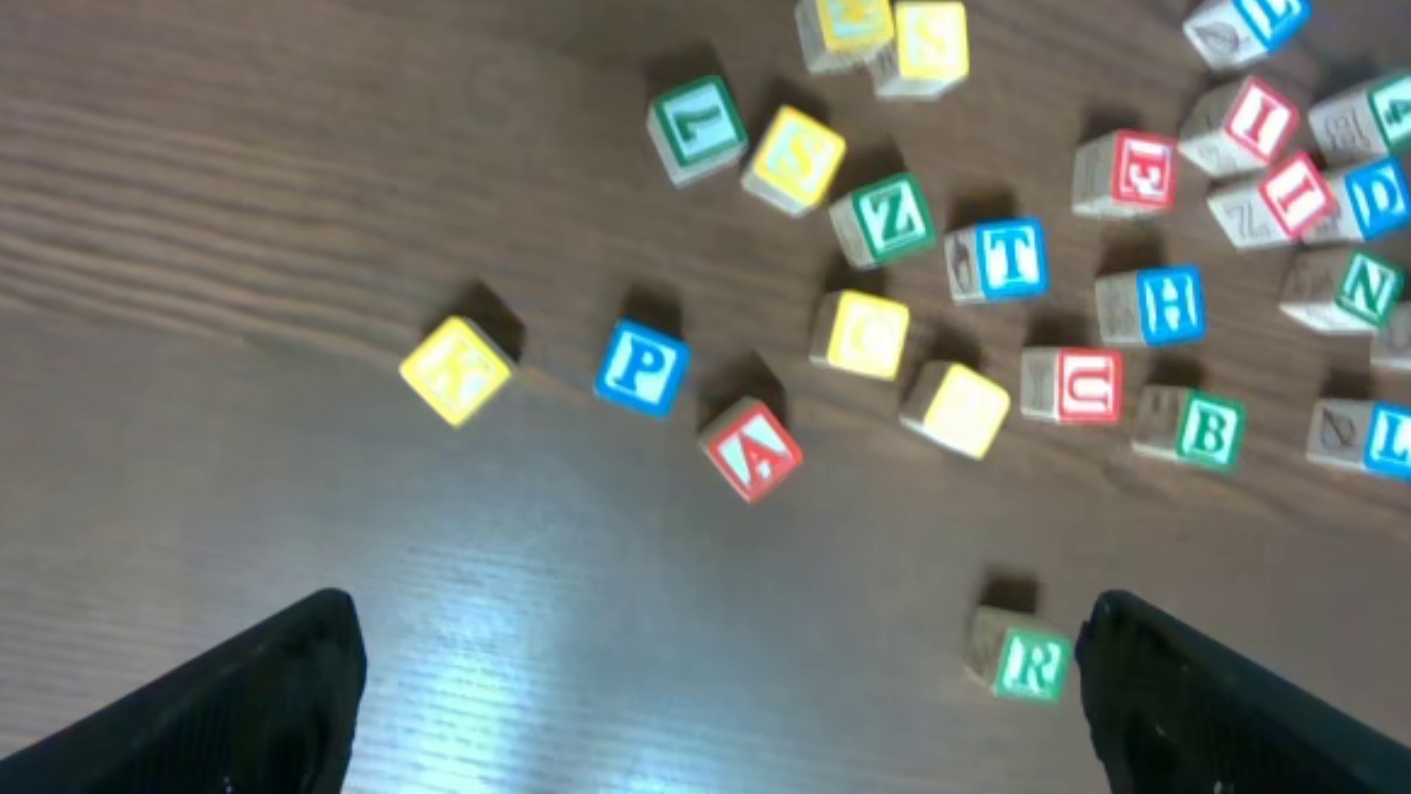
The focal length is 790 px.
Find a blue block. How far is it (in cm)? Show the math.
Pixel: (642, 372)
Endpoints: (606, 356), (681, 384)
Span in pixels = sqrt((681 - 606)^2 + (384 - 356)^2) = 80 px
Real span ≈ 3.1 cm
Depth = focal length * real span / span in pixels = 790 * 3.1 / 80 = 30.6 cm
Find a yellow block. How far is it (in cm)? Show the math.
Pixel: (868, 319)
Endpoints: (860, 371), (877, 298)
Span in pixels = sqrt((877 - 860)^2 + (371 - 298)^2) = 75 px
Real span ≈ 3.1 cm
Depth = focal length * real span / span in pixels = 790 * 3.1 / 75 = 32.7 cm
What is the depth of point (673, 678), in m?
0.34
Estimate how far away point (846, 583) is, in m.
0.35
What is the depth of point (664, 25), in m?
0.34
